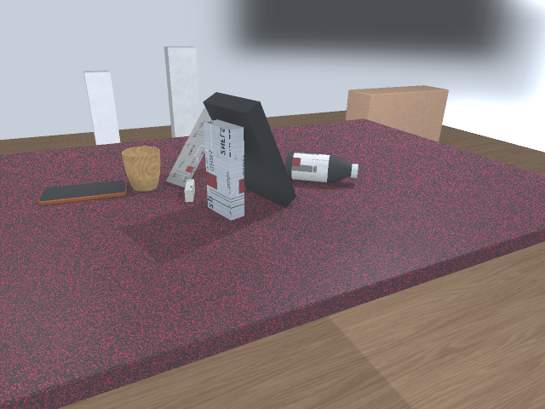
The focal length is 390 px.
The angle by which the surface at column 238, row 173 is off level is 90°.
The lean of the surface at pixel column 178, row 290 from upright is 90°.
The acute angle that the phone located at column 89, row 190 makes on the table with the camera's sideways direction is 20°.
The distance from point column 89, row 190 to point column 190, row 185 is 0.202 meters.
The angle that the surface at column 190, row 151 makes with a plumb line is 42°.
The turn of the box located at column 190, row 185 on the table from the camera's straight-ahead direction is 7°.
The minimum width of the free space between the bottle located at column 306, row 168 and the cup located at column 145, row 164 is 0.261 meters.
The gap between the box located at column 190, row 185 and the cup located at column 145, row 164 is 0.061 meters.
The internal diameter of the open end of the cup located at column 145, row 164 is 0.068 meters.
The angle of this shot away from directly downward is 66°.
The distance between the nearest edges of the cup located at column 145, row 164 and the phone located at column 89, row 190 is 0.010 meters.
